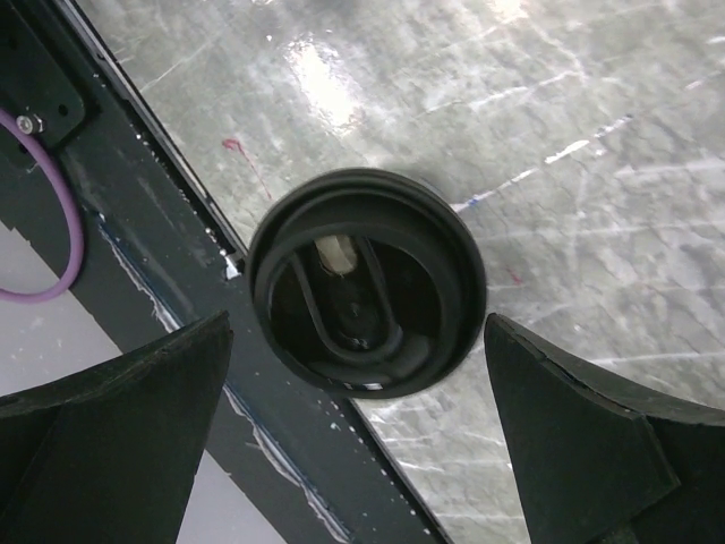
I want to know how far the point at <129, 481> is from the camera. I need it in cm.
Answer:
9.0 cm
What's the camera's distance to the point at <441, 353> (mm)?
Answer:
151 mm
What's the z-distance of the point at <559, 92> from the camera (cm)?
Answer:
20.9 cm
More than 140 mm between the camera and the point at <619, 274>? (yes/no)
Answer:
yes
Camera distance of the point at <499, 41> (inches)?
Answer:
8.1 in
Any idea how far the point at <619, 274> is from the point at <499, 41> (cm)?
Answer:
13.4 cm
